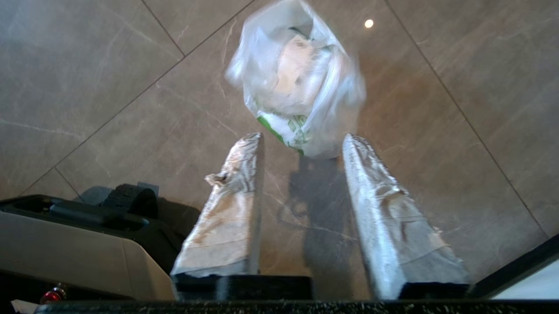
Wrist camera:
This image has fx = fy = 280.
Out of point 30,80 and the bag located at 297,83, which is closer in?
The bag located at 297,83

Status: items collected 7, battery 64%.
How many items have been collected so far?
So far, 7 items have been collected.

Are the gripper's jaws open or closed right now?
They are open.

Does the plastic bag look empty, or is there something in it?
It looks like there is something pale inside it.

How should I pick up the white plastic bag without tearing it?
Grip it gently by the gathered plastic near the top and lift it slowly.

